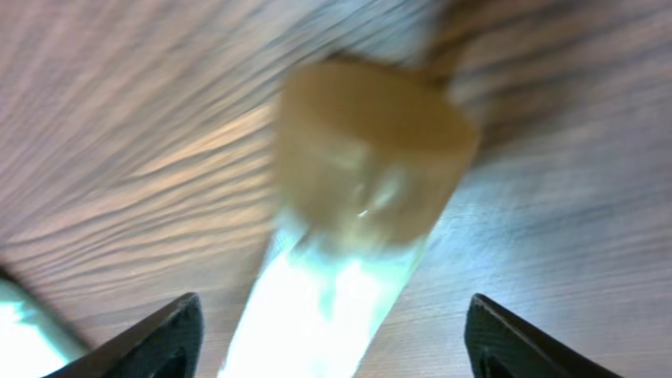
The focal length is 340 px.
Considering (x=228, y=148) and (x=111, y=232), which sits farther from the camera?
(x=111, y=232)

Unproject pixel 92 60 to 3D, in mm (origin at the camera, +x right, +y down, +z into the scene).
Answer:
(-92, -49, 129)

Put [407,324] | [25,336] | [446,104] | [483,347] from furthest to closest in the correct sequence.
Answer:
1. [25,336]
2. [407,324]
3. [446,104]
4. [483,347]

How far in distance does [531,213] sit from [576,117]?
0.036 m

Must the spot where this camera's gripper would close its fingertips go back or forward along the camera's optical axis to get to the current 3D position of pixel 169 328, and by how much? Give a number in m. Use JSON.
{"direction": "back", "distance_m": 0.018}

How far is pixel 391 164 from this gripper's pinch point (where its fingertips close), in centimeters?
4.7

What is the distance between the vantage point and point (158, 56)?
0.397 ft

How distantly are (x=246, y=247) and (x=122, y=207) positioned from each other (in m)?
0.067

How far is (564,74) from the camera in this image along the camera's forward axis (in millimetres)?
94

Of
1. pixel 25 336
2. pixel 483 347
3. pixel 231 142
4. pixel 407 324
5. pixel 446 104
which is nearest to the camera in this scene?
pixel 483 347

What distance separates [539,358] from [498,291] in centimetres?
8.5

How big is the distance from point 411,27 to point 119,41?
0.337 feet

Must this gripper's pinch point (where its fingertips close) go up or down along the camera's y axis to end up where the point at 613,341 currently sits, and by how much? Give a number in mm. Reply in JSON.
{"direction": "down", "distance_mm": 29}

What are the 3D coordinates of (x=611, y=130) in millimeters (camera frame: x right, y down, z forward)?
(81, -17, 98)

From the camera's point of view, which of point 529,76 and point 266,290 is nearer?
point 529,76

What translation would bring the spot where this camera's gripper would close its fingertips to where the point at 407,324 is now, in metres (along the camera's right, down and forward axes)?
(0.037, 0.032, 0.070)

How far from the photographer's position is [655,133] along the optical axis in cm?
9.6

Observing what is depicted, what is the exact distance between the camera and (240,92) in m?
0.121

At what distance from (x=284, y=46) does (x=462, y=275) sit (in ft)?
0.365

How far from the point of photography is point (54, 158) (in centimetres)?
16.3

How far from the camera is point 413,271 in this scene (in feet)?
0.471

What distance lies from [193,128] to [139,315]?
0.160 m

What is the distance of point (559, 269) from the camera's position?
12.7 centimetres

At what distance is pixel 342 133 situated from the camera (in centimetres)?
10.7

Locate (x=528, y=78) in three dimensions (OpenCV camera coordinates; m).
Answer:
(0.056, -0.031, 0.096)

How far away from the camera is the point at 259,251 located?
0.162 meters
